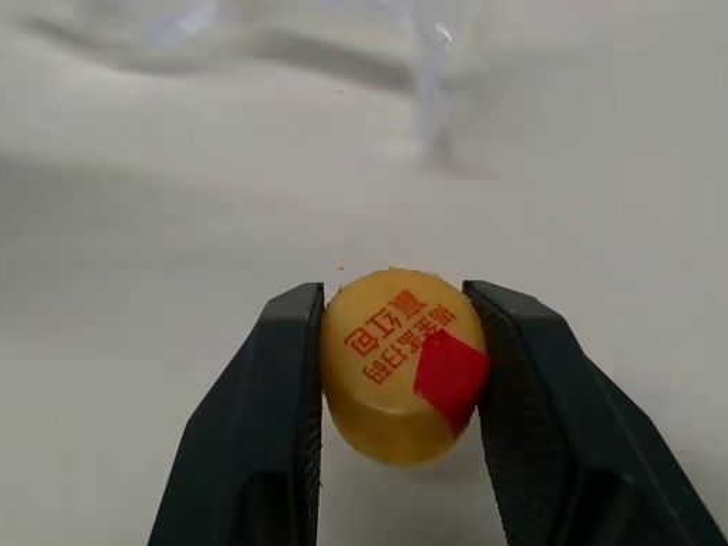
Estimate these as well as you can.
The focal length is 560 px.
The range from the camera to the yellow cap located at [403, 365] is 8.1 centimetres.
The range from the camera to point [358, 382] is 8.0 centimetres.
The range from the camera to point [576, 389] is 6.8 centimetres.
The range from the camera to point [459, 417] is 8.1 centimetres.
